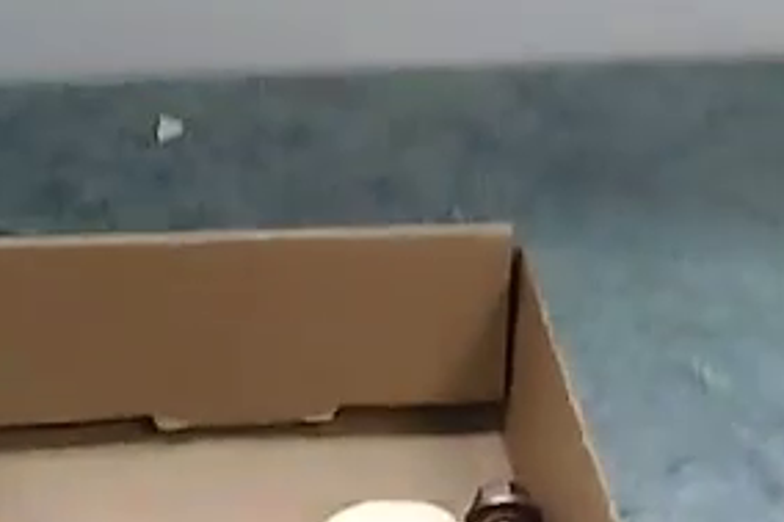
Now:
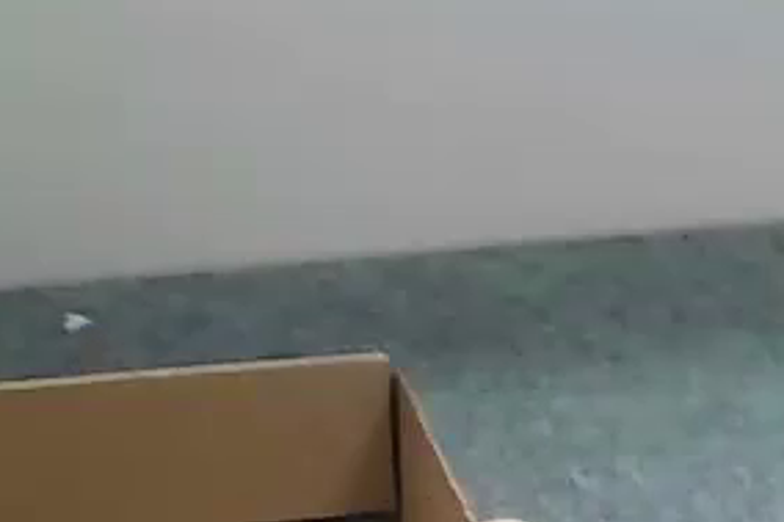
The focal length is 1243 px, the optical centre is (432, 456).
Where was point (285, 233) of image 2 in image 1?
[404, 33]
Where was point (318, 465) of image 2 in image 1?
[420, 347]
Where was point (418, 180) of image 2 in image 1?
out of view
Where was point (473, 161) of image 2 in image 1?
out of view
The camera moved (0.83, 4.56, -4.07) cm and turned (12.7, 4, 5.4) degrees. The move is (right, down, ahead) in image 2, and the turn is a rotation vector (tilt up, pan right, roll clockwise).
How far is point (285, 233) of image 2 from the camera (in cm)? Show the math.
Match in image 1: (404, 33)
Lens distortion: small
With the camera's turn undone = (404, 33) rotated by (-12.7, -4, -5.4) degrees = (295, 330)
Parallax in y = 330 − 233 = 97 px
Pixels from centre = 330 − 456 = -126 px
Depth = (focal length × move down − pixels from centre × move ahead) / parallax = (1243 × 4.56 − (-126) × (-4.07)) / 97 = (5668.08 − 512.82) / 97 = 5155.26 / 97 = 53.1 cm
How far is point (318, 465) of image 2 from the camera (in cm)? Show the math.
Match in image 1: (420, 347)
Lens distortion: small
With the camera's turn undone = (420, 347) rotated by (-12.7, -4, -5.4) degrees = (335, 629)
Parallax in y = 629 − 465 = 164 px
Pixels from centre = 629 − 456 = 173 px
Depth = (focal length × move down − pixels from centre × move ahead) / parallax = (1243 × 4.56 − 173 × (-4.07)) / 164 = (5668.08 − (-704.11)) / 164 = 6372.19 / 164 = 38.9 cm
